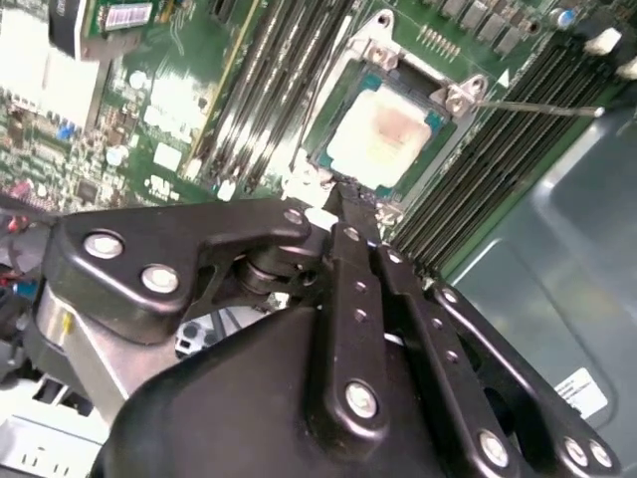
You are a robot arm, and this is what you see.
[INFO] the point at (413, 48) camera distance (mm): 186
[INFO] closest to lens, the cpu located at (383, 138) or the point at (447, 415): point at (447, 415)
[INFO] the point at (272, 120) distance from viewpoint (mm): 205
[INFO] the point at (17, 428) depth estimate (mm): 225
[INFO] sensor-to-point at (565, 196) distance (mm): 202
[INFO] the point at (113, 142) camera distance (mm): 215
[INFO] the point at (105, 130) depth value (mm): 214
